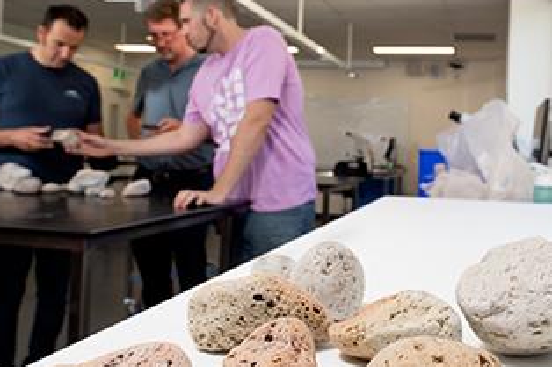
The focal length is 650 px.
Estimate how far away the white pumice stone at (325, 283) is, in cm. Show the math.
Endpoints: (306, 249), (361, 306)
True size ≈ 6.7 cm
Size in pixels = sqrt((361 - 306)^2 + (306 - 249)^2) = 79 px
Distance = focal length * true size / size in pixels = 650 * 6.7 / 79 = 55.1 cm
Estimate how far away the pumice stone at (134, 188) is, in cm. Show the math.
Endpoints: (121, 192), (151, 187)
True size ≈ 11.3 cm
Size in pixels = sqrt((151 - 121)^2 + (192 - 187)^2) = 30 px
Distance = focal length * true size / size in pixels = 650 * 11.3 / 30 = 244.8 cm
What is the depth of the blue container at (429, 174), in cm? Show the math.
Endpoints: (425, 148), (425, 196)
True size ≈ 35.1 cm
Size in pixels = 196 - 148 = 48 px
Distance = focal length * true size / size in pixels = 650 * 35.1 / 48 = 475.3 cm
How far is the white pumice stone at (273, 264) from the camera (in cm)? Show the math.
Endpoints: (254, 261), (293, 267)
True size ≈ 3.8 cm
Size in pixels = sqrt((293 - 254)^2 + (267 - 261)^2) = 39 px
Distance = focal length * true size / size in pixels = 650 * 3.8 / 39 = 63.3 cm
